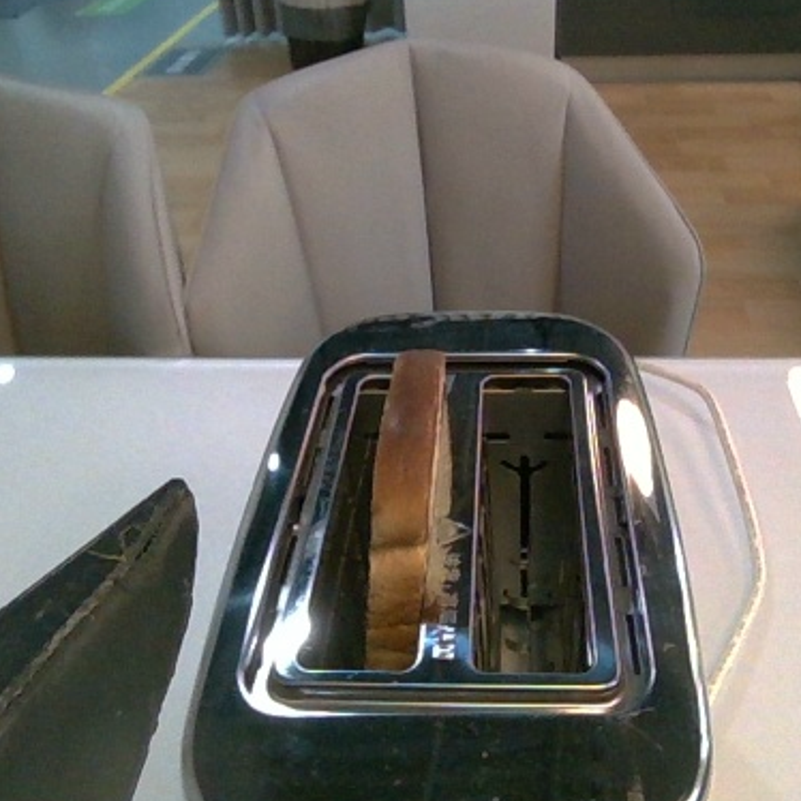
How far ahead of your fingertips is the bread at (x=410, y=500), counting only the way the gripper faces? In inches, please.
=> 5.1 inches
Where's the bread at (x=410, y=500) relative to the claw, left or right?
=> left
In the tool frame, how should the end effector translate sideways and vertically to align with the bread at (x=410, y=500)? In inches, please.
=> 1.1 inches to the left / 4.5 inches down
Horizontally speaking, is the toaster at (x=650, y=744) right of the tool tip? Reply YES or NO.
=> YES
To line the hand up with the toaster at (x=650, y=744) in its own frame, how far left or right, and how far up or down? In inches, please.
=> 1.5 inches to the right / 5.6 inches down
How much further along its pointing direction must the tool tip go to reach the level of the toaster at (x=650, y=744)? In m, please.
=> 0.065 metres
